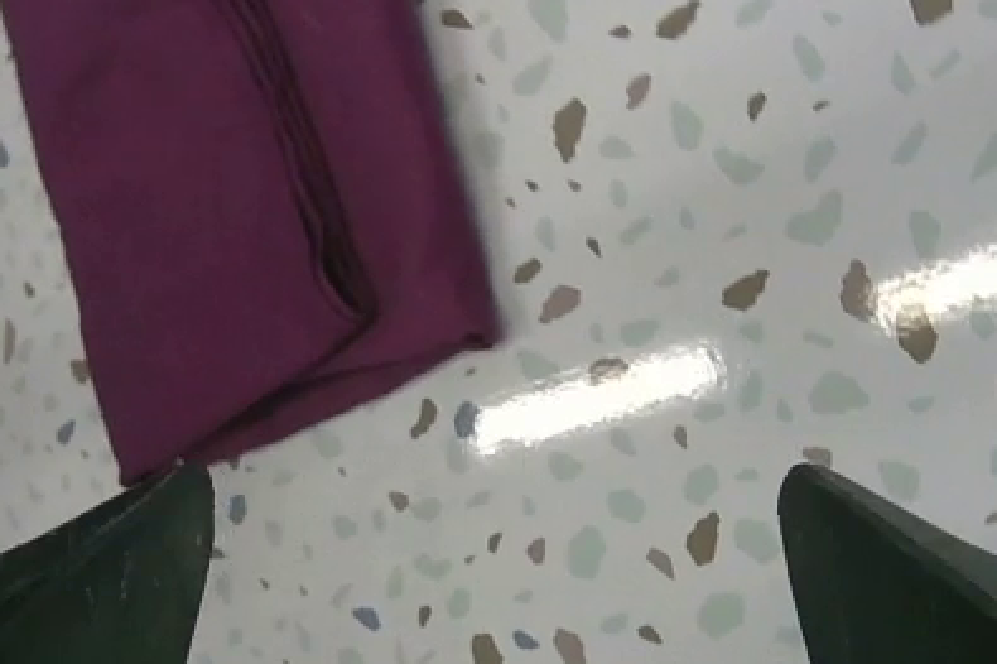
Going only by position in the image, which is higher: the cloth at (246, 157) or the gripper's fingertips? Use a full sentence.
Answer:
The cloth at (246, 157) is higher in the image.
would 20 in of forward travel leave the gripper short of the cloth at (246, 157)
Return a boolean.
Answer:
false
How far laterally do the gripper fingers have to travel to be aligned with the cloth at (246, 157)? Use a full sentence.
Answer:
The arm's lateral step to align the jaws with the cloth at (246, 157) is 118 mm to the left.
